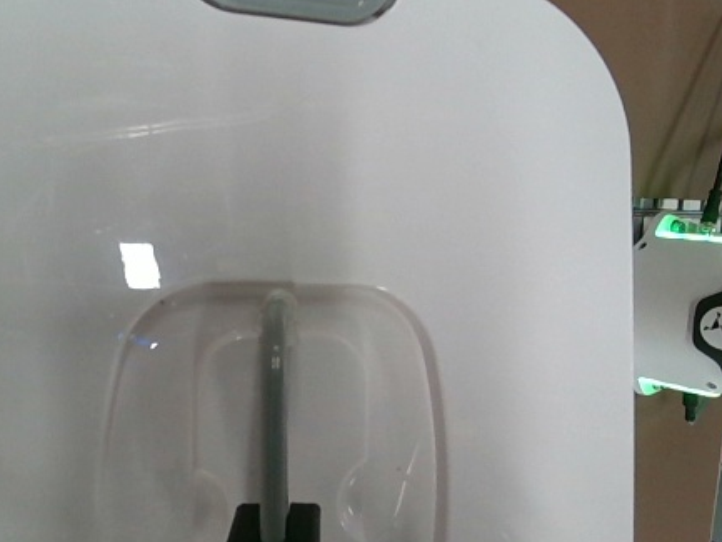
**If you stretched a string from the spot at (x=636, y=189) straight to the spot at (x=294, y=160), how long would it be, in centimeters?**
about 54.3 cm

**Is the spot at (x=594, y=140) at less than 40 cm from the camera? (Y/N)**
Y

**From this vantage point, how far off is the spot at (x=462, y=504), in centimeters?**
about 21.2 cm

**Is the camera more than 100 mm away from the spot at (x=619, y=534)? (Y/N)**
Y

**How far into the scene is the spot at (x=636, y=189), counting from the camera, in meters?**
about 0.659 m

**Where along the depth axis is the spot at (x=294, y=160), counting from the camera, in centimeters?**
about 20.3 cm

